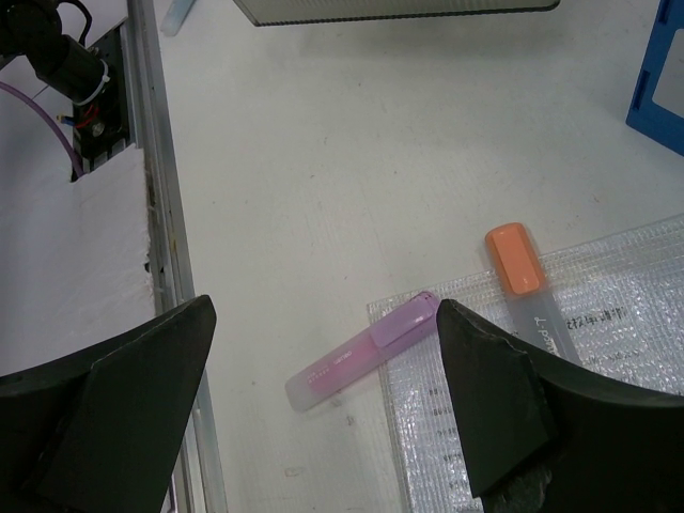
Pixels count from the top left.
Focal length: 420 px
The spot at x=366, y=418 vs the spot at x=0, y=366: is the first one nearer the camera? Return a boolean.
true
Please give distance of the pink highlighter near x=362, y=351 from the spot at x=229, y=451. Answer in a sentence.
It comes to 0.129 meters.
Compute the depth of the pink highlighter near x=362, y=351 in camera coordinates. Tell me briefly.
Maybe 0.261 meters.
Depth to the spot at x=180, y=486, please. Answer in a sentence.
It's roughly 0.307 meters from the lens.
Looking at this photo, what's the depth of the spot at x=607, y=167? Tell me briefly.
Somewhere near 0.248 meters.
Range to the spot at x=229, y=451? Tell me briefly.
About 0.298 meters from the camera.
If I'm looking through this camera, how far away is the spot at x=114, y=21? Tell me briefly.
0.581 meters, roughly.
